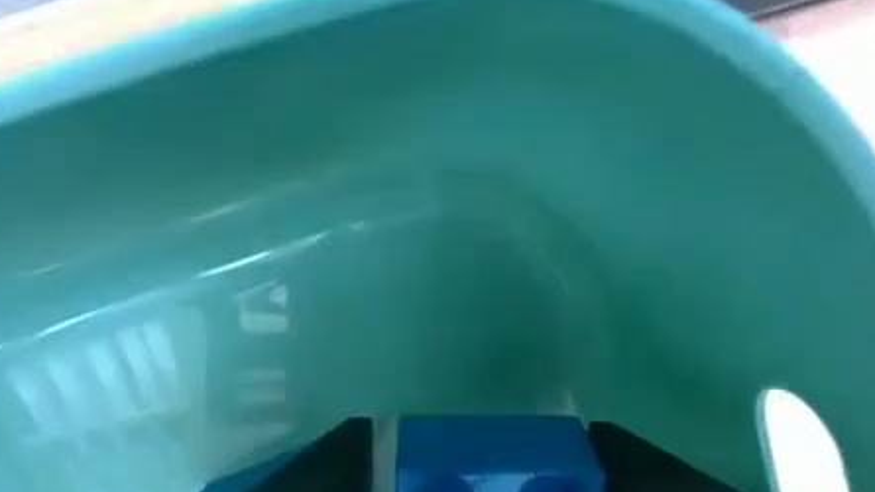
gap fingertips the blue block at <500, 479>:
2 cm.
